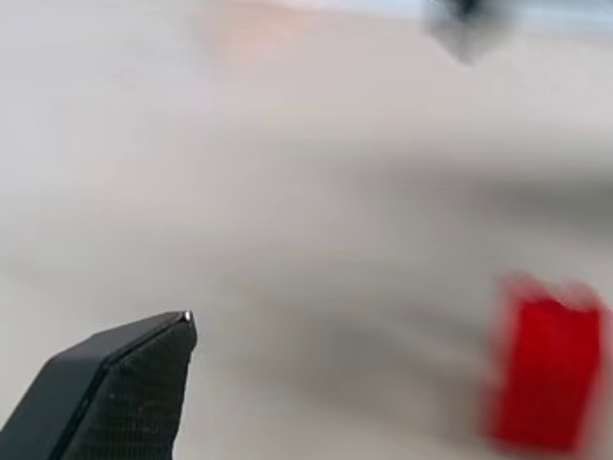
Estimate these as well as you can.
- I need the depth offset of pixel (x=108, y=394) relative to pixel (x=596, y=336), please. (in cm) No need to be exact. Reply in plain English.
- About -10 centimetres.
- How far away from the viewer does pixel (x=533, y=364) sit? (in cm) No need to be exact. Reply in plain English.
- It's about 18 centimetres away.
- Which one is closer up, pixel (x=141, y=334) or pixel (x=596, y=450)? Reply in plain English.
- Pixel (x=141, y=334) is nearer.
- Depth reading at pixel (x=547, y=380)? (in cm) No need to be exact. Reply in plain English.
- That's 18 centimetres.
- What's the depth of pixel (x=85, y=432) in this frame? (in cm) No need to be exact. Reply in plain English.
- Its depth is about 7 centimetres.
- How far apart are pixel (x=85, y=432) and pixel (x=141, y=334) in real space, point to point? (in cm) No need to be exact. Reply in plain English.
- Best guess: 2 centimetres.
